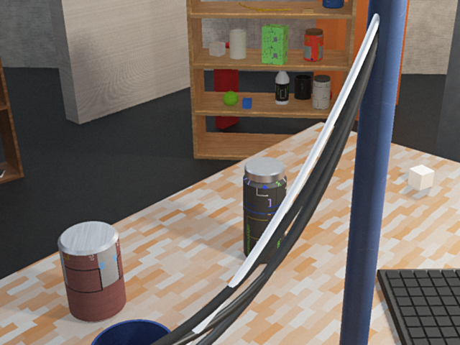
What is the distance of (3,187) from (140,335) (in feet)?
6.587

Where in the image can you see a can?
(93, 271)

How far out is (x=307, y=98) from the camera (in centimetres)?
269.3

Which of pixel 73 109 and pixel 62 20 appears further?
pixel 73 109

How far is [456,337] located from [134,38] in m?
2.747

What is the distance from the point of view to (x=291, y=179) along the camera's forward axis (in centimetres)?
109.3

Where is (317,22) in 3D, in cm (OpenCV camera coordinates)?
(44.4, -76.3, 300.9)

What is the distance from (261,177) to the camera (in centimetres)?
79.1

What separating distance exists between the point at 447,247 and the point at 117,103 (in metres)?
2.556

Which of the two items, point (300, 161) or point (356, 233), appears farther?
point (300, 161)

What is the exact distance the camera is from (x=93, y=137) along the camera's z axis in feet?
9.584

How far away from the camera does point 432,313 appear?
0.736m

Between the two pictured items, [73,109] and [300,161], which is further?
[73,109]

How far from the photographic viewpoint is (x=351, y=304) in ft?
1.805

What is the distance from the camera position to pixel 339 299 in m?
0.784

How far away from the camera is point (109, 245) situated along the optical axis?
716 mm

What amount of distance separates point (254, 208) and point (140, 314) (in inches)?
8.16

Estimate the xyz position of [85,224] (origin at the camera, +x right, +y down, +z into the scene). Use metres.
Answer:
(-0.184, 0.066, 0.755)
